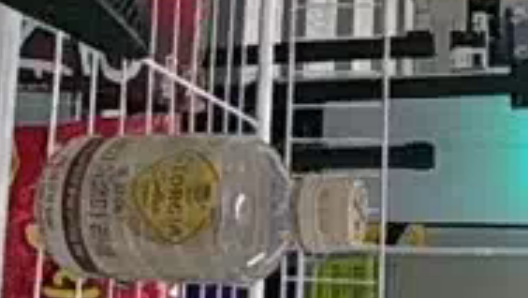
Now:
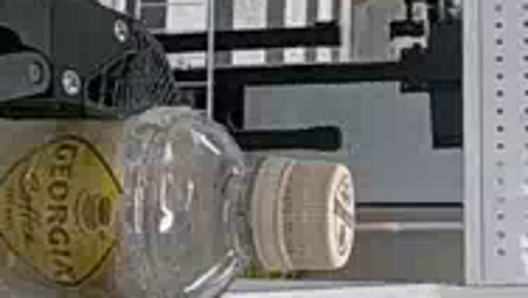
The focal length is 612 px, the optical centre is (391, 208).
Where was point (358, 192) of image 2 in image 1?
[441, 212]
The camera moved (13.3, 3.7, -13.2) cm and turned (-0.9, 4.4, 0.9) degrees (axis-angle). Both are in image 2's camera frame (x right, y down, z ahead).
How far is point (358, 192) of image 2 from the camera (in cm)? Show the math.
In image 1: (441, 212)
Lens distortion: small
Without the rotation = (441, 212) rotated by (0.9, -4.4, -0.9) degrees = (394, 202)
Disparity in x = 394 - 358 = 36 px
Pixels from centre = 394 - 391 = 3 px
Depth = (focal length * move right - pixels from centre * move ahead) / disparity = (612 * 13.3 - 3 * (-13.2)) / 36 = (8139.6 - (-39.6)) / 36 = 8179.2 / 36 = 227.2 cm
